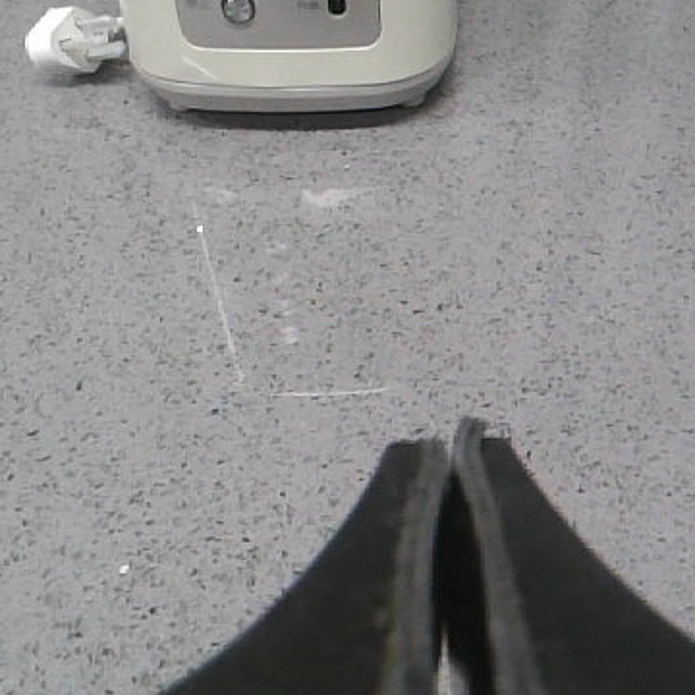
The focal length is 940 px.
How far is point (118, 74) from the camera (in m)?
0.48
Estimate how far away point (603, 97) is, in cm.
46.2
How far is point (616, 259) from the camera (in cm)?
37.2
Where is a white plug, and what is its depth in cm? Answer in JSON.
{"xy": [66, 41], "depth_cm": 45.3}
